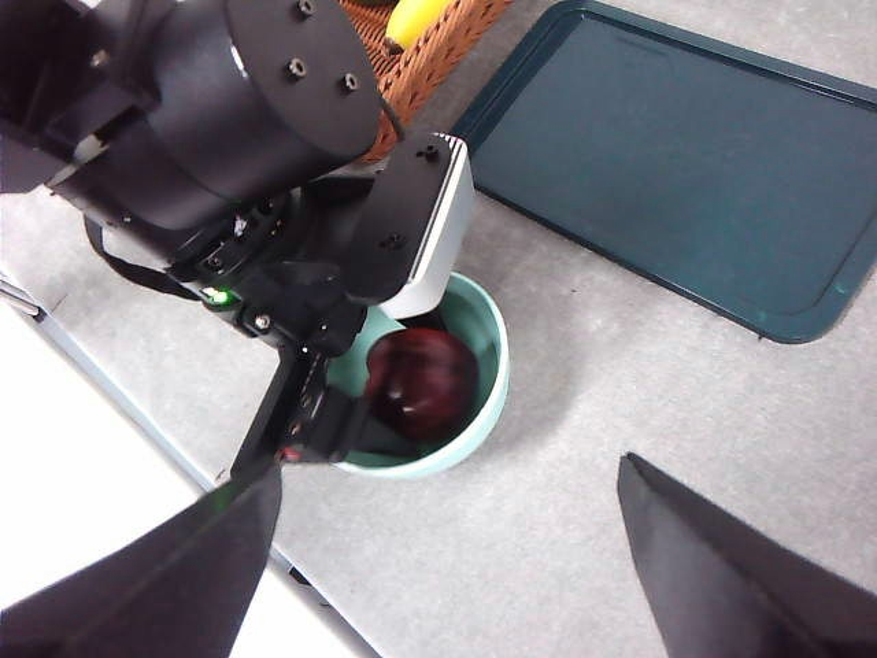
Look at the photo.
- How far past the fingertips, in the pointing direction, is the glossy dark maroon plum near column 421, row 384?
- 0.170 meters
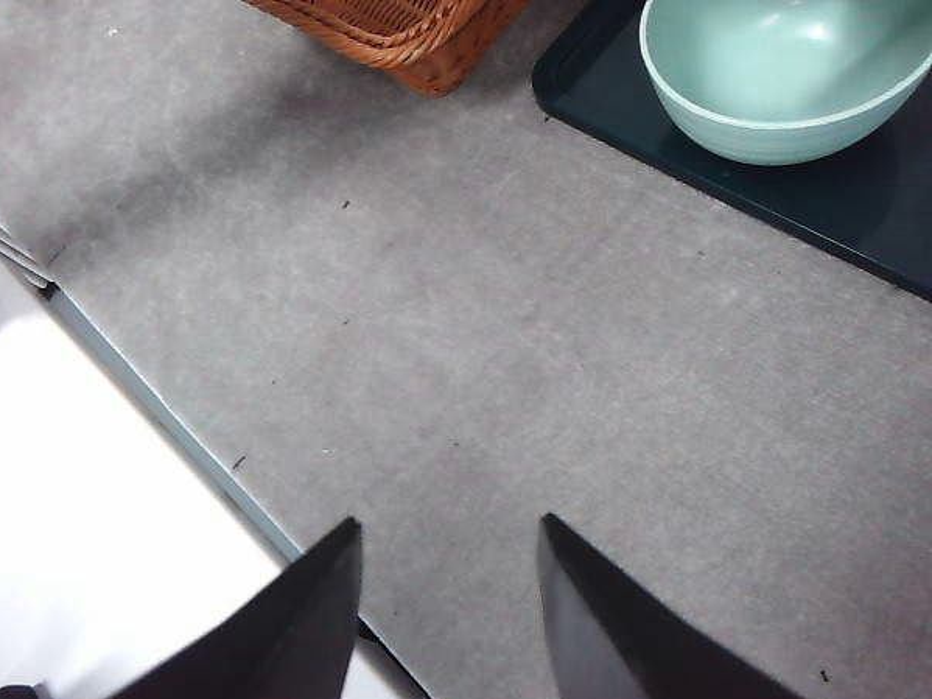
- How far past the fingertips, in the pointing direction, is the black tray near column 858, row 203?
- 0.210 meters
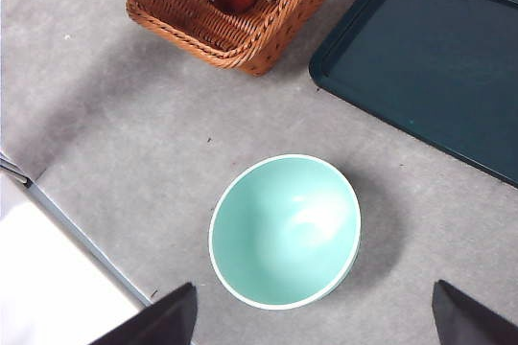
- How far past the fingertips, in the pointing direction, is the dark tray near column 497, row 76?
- 0.279 meters
